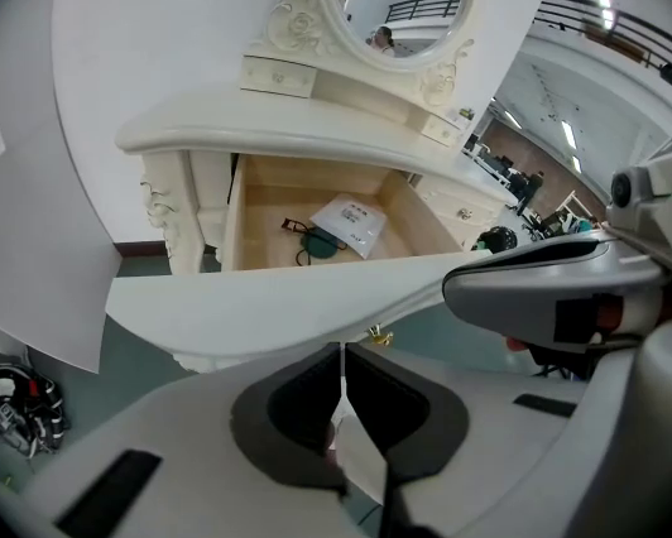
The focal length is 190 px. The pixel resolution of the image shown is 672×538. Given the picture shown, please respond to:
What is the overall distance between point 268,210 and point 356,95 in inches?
19.36

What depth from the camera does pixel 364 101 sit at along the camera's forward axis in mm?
463

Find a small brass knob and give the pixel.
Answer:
(378, 337)

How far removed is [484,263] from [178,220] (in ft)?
1.24

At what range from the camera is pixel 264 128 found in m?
0.17

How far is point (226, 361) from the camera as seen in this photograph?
0.11m

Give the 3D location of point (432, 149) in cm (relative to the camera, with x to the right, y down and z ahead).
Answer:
(23.8, -29.1, 38.2)

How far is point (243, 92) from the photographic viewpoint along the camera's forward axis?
0.28 metres

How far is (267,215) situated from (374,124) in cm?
31.3

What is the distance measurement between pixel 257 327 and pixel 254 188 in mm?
280

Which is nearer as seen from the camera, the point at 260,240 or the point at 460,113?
the point at 260,240

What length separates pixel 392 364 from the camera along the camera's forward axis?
3.18 inches

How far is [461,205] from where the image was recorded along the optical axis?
410mm

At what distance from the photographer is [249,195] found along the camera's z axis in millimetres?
293

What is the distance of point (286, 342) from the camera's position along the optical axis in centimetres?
11.2

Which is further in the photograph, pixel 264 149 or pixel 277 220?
pixel 277 220

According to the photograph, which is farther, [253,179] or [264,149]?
[253,179]

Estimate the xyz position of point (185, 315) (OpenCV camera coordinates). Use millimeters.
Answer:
(-97, 31, 105)
